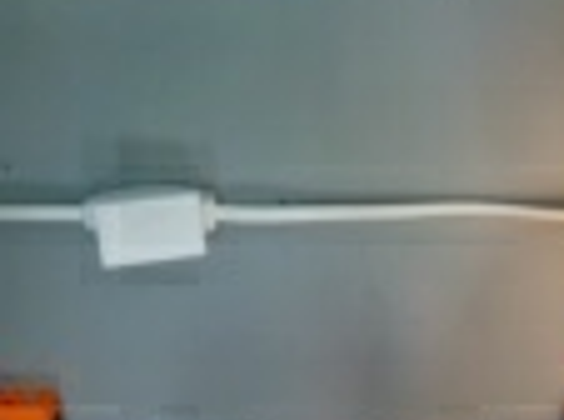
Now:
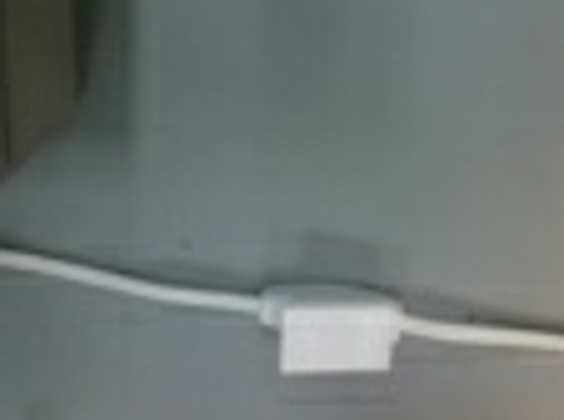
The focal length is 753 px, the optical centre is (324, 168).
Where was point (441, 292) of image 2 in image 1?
[250, 179]
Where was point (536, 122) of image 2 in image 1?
[303, 4]
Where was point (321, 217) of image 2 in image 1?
[126, 121]
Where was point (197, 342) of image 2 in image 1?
[34, 259]
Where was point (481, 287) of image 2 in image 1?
[285, 169]
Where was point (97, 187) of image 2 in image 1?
out of view
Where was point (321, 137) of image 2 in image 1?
[110, 42]
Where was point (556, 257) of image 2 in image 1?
[346, 131]
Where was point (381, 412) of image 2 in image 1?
[219, 302]
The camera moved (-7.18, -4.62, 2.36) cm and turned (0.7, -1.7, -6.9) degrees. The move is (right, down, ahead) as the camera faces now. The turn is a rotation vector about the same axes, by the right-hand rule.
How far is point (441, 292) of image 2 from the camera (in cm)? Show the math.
Same point in image 1: (250, 179)
Lens distortion: small
With the camera's turn undone = (250, 179) rotated by (-0.7, 1.7, 6.9) degrees = (271, 181)
Shift in x = 271 - 441 = -170 px
Pixels from centre = 271 - 324 = -53 px
Depth = (focal length × move right - pixels from centre × move ahead) / shift = (753 × (-7.18) - (-53) × 2.36) / (-170) = (-5406.54 - (-125.08)) / (-170) = -5281.46 / (-170) = 31.1 cm
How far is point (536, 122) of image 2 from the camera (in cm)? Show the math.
Same point in image 1: (303, 4)
Lens distortion: small
With the camera's turn undone = (303, 4) rotated by (-0.7, 1.7, 6.9) degrees = (345, 14)
Shift in x = 345 - 536 = -191 px
Pixels from centre = 345 - 324 = 21 px
Depth = (focal length × move right - pixels from centre × move ahead) / shift = (753 × (-7.18) - 21 × 2.36) / (-191) = (-5406.54 - 49.56) / (-191) = -5456.1 / (-191) = 28.6 cm
